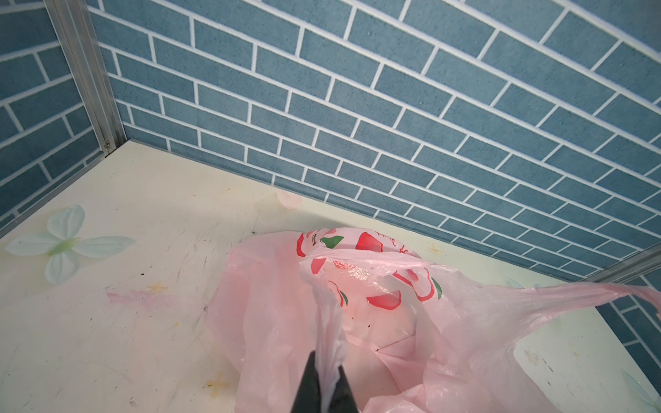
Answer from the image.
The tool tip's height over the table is 8.7 in.
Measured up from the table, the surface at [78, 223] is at 0.0 in.
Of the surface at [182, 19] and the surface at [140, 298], the surface at [140, 298] is lower.
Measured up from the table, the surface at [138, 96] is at 2.9 in.
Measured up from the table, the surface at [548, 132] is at 10.2 in.
